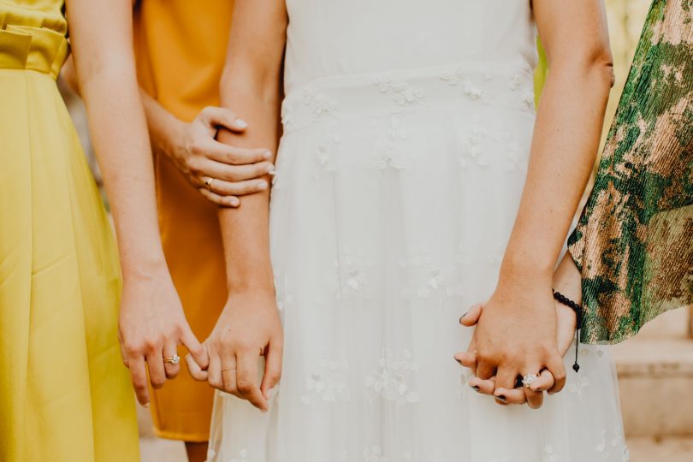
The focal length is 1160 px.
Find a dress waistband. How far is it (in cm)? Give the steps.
Pixel: (410, 92)
Edge pixels: (283, 104), (533, 79)
Apparent size = sqrt((533 - 283)^2 + (104 - 79)^2) = 251 px
Physical size: about 27.5 cm
Depth = focal length * physical size / apparent size = 1160 * 27.5 / 251 = 127.1 cm
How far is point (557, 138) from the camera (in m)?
1.204
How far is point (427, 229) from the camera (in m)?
1.239
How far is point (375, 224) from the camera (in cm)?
126.2
